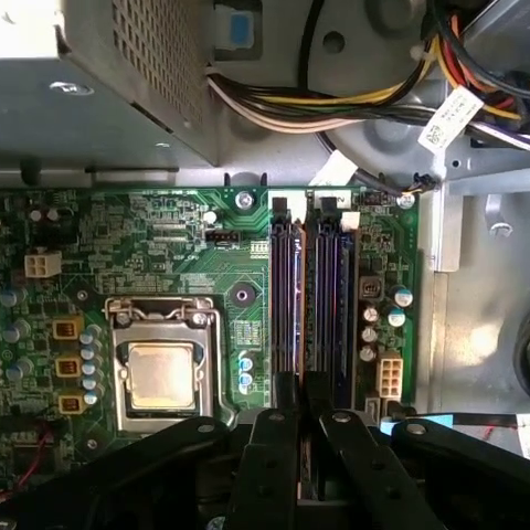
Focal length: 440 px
Give an estimate of the distance between the square metal processor socket at (161, 372) and the motherboard at (85, 319). [cm] Format: JSON Answer: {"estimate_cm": 4.4}
What's the depth of the square metal processor socket in this frame? [cm] Format: JSON Answer: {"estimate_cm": 20.3}
Would you mind estimating how wide the square metal processor socket is? [cm] Format: JSON Answer: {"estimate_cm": 3.0}
depth of the motherboard
[cm] Format: JSON Answer: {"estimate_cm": 20.5}
